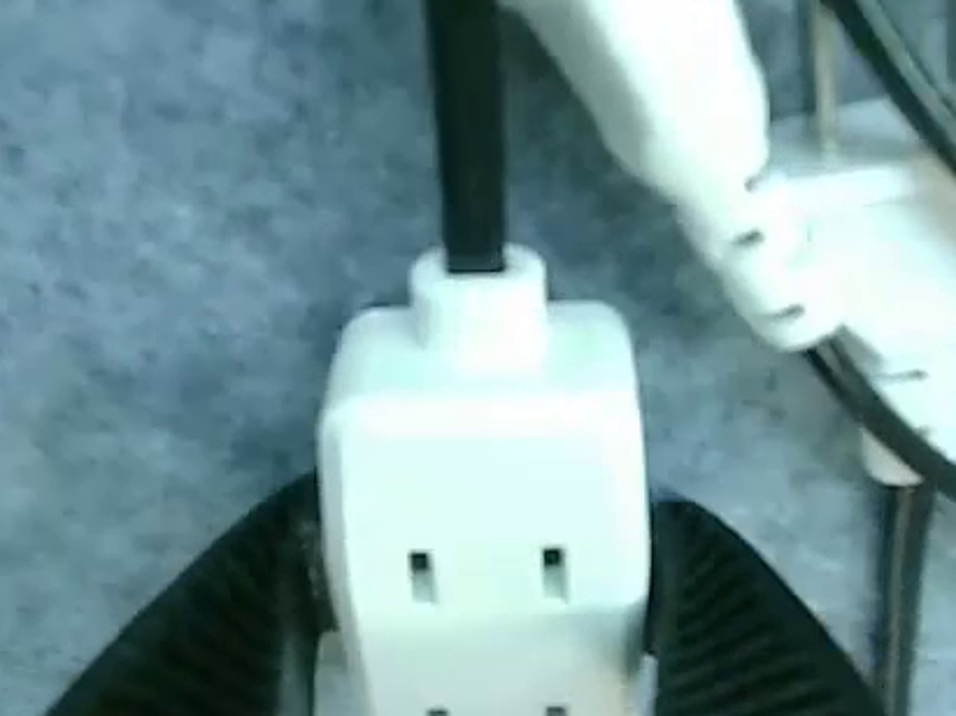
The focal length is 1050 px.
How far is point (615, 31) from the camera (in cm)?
7.3
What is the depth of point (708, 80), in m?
0.076
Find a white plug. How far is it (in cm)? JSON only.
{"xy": [482, 454], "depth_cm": 9.1}
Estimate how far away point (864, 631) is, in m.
0.126
